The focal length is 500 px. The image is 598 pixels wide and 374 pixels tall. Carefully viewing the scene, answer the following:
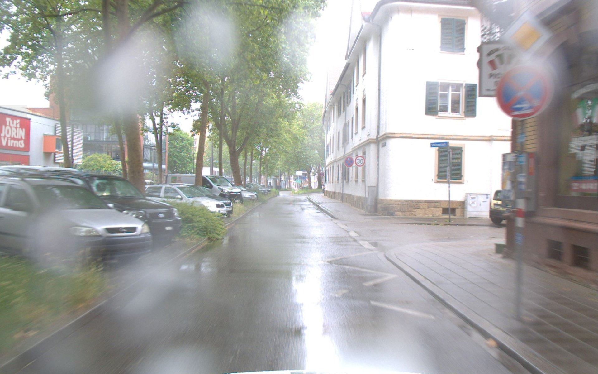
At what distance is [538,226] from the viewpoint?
8979mm

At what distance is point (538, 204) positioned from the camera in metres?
8.98

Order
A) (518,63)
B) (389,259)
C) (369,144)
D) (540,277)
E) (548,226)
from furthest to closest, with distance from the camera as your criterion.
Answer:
(369,144) → (389,259) → (548,226) → (540,277) → (518,63)

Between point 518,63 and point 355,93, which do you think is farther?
point 355,93

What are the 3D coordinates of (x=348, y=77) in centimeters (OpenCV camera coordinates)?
(360, -805, 4006)

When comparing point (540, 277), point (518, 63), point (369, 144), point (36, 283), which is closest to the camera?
point (518, 63)

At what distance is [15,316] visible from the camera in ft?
15.1

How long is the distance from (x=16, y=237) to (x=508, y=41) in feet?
26.3

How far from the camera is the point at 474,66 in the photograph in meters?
5.88

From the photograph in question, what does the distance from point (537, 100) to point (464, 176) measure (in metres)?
19.6

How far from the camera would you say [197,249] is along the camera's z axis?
11.9 meters

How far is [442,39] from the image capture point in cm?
584

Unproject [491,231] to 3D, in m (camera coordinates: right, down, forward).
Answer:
(2.15, 0.52, 5.76)

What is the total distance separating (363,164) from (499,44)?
21.6m

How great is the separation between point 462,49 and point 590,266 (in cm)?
414

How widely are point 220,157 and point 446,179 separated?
56.0 ft

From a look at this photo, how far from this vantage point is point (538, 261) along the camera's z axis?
892 cm

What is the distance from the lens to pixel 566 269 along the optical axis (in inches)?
314

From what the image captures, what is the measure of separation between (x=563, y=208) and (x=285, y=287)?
15.7ft

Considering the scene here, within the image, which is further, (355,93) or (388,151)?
(355,93)

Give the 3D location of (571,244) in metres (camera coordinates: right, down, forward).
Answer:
(4.21, 0.91, 7.91)

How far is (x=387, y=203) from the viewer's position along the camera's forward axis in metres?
24.2

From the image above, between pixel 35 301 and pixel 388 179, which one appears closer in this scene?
pixel 35 301
